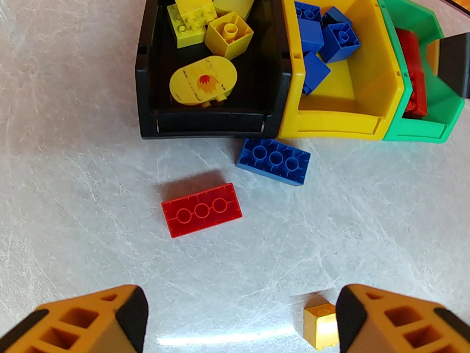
Between saying the yellow bin at column 369, row 64 is on the photo's right and saying it is on the photo's left, which is the mistake, the first or the second?
the second

Is the horizontal gap from the black bin at column 145, row 64 to the left edge bigger than half the image width?
no

Would pulling the red brick at column 202, row 209 toward the blue brick at column 273, row 161 mean dragging it to the right in the image?
yes

